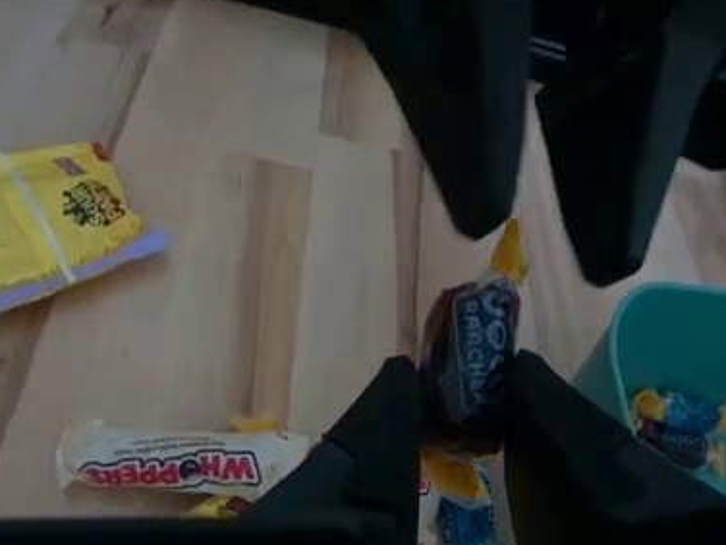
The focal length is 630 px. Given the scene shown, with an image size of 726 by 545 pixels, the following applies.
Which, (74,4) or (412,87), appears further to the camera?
(74,4)

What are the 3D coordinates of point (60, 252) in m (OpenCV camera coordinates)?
(-0.114, -0.008, 0.241)

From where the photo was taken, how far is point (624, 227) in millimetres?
109

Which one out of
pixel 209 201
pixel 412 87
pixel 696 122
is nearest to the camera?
pixel 412 87

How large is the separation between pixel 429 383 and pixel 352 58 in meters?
0.318

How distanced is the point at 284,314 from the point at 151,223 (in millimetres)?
70

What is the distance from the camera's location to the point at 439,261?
30.6cm

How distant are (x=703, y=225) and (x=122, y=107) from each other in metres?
0.339

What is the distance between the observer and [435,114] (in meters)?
0.113

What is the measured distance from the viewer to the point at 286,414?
9.44 inches

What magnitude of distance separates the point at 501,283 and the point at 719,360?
0.661ft

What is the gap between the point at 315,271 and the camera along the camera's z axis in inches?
11.14

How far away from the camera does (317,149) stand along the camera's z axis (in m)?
0.330

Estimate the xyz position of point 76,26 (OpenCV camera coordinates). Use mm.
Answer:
(-151, -130, 336)

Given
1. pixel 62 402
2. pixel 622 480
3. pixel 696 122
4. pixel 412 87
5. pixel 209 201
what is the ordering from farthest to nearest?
1. pixel 209 201
2. pixel 62 402
3. pixel 696 122
4. pixel 412 87
5. pixel 622 480

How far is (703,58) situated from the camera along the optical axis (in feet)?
0.410

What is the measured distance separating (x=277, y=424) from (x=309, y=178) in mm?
131

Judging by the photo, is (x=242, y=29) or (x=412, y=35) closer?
(x=412, y=35)

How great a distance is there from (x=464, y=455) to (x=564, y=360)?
0.202 m

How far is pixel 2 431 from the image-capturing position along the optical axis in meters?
0.211

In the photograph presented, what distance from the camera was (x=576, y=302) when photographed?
31.4cm

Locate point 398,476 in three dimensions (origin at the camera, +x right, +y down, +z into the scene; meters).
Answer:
(0.004, 0.021, 0.066)

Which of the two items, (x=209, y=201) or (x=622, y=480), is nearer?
(x=622, y=480)
